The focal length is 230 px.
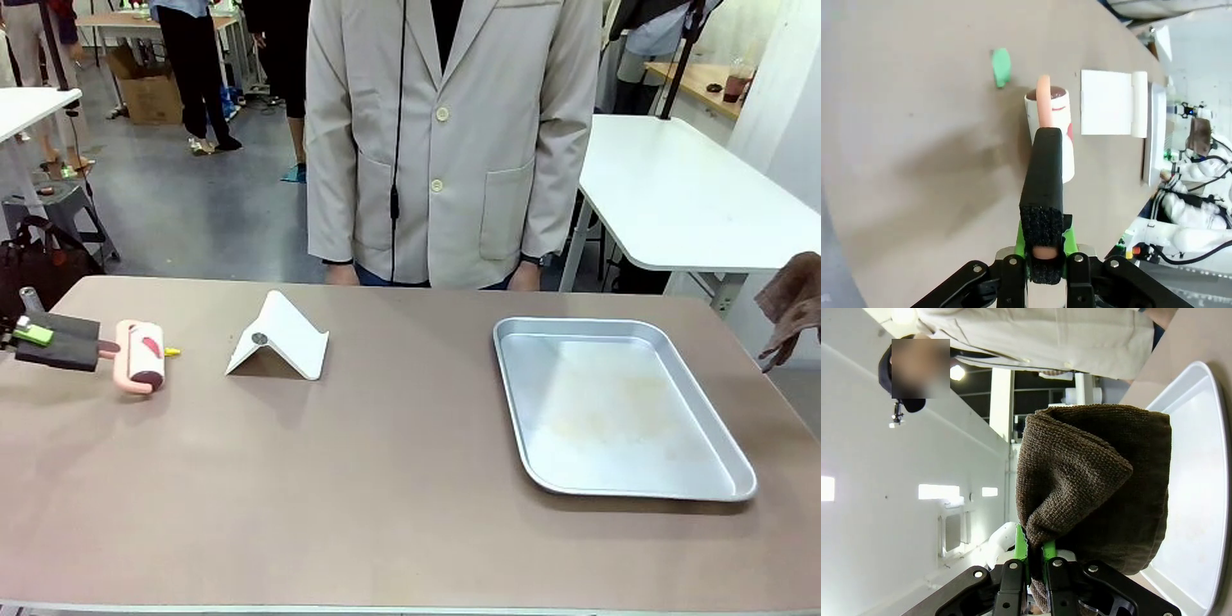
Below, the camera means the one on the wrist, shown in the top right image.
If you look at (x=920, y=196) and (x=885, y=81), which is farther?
(x=920, y=196)

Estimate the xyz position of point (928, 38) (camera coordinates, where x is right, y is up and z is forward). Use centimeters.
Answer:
(-8.3, 10.3, 15.5)

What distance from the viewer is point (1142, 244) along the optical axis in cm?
112.7

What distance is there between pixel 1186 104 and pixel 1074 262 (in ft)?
7.614

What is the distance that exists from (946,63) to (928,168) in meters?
0.089

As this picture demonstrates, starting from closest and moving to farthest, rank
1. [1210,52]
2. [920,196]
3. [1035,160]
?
[1035,160], [920,196], [1210,52]

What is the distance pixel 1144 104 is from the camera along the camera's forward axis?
1.091 feet

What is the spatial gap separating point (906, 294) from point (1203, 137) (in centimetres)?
108.6

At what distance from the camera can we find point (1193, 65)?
284.4 centimetres

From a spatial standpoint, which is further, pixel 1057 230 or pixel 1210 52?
pixel 1210 52

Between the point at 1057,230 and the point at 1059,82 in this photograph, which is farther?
the point at 1059,82

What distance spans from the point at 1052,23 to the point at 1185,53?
3.974 meters

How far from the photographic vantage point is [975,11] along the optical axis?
181 millimetres

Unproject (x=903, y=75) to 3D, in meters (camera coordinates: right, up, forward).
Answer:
(-0.096, 0.068, 0.147)

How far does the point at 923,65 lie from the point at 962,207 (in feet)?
0.426

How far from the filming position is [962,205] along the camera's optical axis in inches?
8.19

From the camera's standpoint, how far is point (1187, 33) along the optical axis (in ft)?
8.994

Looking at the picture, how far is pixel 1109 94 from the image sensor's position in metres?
0.342

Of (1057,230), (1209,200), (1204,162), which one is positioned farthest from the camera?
(1209,200)

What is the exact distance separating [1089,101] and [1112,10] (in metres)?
0.391

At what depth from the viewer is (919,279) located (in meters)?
0.178

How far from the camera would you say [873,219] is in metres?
0.144

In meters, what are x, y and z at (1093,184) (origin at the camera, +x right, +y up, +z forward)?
(0.117, -0.034, 0.423)
